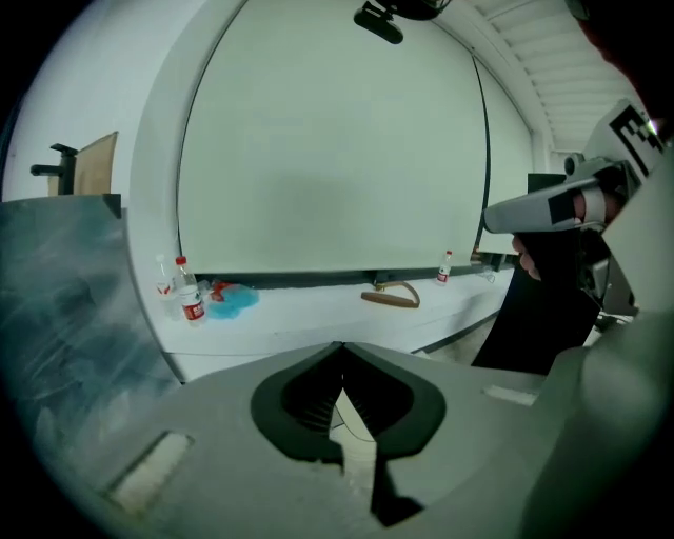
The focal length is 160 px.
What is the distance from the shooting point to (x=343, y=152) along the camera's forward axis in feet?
1.690

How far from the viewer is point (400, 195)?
63.6cm

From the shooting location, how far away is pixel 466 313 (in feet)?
2.560

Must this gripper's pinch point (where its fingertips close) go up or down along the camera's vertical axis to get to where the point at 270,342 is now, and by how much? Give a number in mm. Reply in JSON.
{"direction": "down", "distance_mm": 184}

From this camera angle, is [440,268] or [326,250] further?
[440,268]

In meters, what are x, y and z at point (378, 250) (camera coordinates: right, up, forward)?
(0.186, 0.077, 0.692)

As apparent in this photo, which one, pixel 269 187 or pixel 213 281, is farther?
pixel 213 281

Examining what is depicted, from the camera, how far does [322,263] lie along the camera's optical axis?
0.634 meters

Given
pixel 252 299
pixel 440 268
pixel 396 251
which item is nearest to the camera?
pixel 252 299

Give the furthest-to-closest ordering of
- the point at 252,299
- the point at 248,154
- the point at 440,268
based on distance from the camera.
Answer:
the point at 440,268
the point at 252,299
the point at 248,154

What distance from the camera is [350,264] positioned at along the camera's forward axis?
672 mm

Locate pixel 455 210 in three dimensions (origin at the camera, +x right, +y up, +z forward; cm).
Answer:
(68.1, 33.0, 76.0)

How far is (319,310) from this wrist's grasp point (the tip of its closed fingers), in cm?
48.1

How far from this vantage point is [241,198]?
47.2 centimetres

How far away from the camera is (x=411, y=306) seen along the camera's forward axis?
2.022 feet

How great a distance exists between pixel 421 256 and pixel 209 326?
969mm

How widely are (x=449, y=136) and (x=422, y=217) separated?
0.505 m

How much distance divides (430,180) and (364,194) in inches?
14.68

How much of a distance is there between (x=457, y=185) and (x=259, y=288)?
46.03 inches

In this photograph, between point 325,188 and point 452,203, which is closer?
point 325,188

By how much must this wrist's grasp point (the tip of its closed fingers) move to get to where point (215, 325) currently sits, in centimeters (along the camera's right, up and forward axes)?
(-39.6, -13.4, 30.8)

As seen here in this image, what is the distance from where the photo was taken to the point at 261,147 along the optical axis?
17.11 inches

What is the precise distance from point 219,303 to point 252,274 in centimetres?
19.8

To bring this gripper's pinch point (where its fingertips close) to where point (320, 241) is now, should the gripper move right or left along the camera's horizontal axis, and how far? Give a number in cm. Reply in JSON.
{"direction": "left", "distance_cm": 7.1}

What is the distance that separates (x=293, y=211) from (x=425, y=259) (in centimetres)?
71.2

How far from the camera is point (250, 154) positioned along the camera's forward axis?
43.0 centimetres

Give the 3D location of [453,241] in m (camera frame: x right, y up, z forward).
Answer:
(0.705, 0.156, 0.831)
